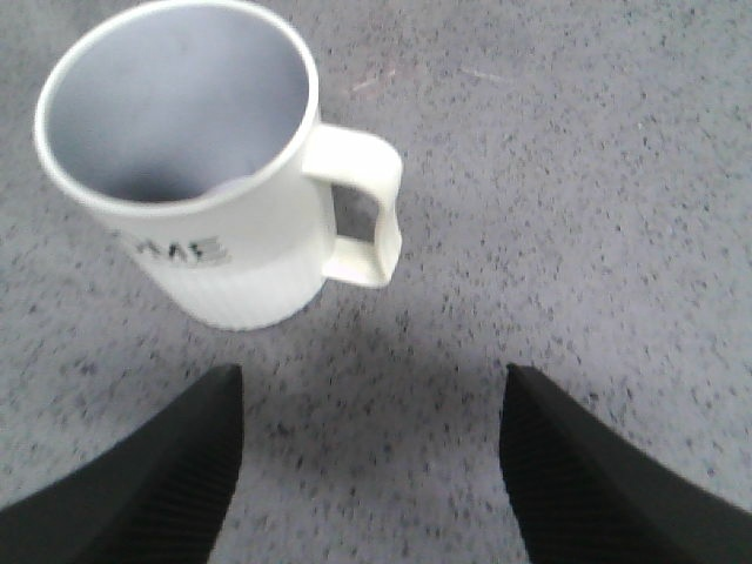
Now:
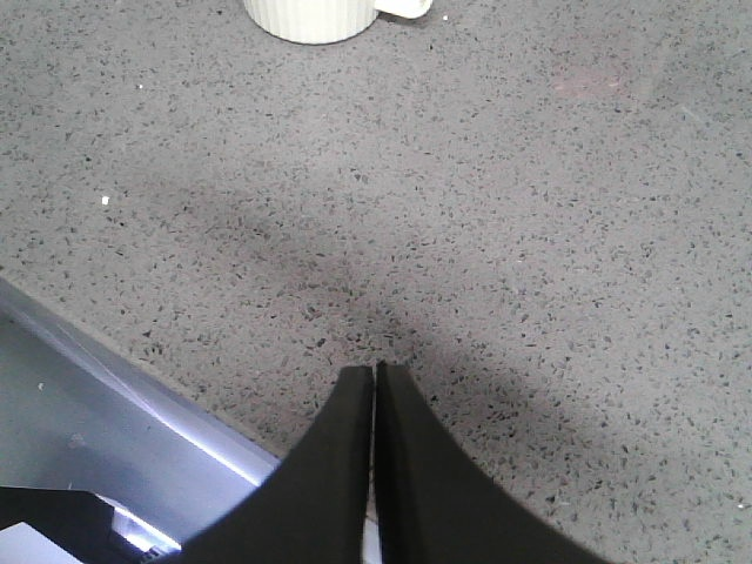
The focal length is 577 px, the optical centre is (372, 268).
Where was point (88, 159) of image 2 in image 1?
out of view
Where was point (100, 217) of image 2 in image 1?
out of view
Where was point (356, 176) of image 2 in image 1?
[84, 369]
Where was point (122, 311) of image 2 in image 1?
out of view
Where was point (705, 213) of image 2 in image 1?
[448, 256]
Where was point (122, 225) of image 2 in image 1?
out of view
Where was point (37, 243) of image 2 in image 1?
out of view
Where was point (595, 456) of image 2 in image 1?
out of view
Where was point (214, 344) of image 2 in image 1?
out of view
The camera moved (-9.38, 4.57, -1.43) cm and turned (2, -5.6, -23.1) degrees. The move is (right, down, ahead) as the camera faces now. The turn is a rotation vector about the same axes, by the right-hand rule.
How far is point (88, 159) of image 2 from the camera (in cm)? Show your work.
In image 1: out of view, so can't triangulate
Depth by eye ≈ 25.5 cm
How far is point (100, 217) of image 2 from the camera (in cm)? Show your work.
In image 1: out of view, so can't triangulate
Depth by eye ≈ 24.1 cm
